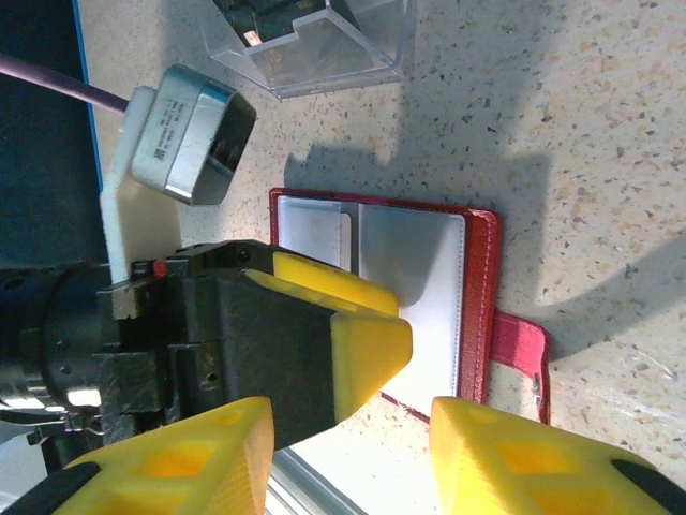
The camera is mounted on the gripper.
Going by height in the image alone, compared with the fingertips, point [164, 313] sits higher.
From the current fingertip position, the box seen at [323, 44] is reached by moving 0.4 in to the left, 3.0 in up and 5.2 in forward.
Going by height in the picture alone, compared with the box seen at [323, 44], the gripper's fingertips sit lower.
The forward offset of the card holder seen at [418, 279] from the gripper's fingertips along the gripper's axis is 3.9 in.
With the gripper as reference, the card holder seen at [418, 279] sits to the right.
